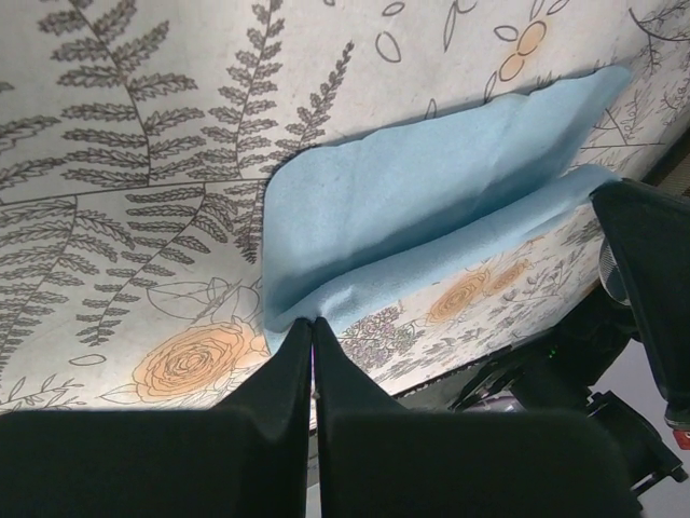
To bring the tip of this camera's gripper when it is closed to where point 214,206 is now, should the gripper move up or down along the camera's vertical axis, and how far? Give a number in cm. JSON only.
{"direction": "up", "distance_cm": 3.2}

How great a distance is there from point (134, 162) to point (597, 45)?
0.138 meters

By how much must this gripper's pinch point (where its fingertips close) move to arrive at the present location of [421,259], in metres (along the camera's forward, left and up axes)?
(0.014, -0.036, 0.020)

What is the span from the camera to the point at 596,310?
462 mm

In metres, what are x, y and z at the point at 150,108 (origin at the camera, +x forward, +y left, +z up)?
(0.078, 0.034, 0.026)

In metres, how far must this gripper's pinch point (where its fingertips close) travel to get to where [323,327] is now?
0.020

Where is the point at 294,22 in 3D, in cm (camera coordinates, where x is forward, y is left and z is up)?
(8.2, 0.9, 4.2)

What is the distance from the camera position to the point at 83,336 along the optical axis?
0.110m

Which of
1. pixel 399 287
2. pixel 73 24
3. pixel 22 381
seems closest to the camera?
pixel 73 24

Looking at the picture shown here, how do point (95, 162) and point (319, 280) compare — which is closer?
point (95, 162)

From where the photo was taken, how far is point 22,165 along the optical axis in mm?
73

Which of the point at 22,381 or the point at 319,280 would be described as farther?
the point at 319,280

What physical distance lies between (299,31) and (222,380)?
125mm

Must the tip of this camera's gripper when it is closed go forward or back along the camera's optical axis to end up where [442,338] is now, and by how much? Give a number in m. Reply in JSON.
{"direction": "forward", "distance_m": 0.137}

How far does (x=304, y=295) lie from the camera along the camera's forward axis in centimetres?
15.3

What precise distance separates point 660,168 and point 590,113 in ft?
0.411

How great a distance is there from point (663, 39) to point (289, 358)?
0.548ft

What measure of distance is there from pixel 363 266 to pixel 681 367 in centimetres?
12.2

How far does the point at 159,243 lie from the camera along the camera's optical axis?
10.2 cm

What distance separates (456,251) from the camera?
0.168 meters

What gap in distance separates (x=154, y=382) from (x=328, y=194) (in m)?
0.081

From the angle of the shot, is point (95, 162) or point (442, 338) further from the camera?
point (442, 338)

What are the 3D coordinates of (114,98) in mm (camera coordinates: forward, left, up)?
(74, 38, 26)

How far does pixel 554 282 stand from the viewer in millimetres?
341

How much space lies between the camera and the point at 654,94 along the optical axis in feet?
0.640

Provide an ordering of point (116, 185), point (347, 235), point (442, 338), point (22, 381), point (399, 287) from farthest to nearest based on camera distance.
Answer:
1. point (442, 338)
2. point (399, 287)
3. point (347, 235)
4. point (22, 381)
5. point (116, 185)

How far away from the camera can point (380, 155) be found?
0.122 metres
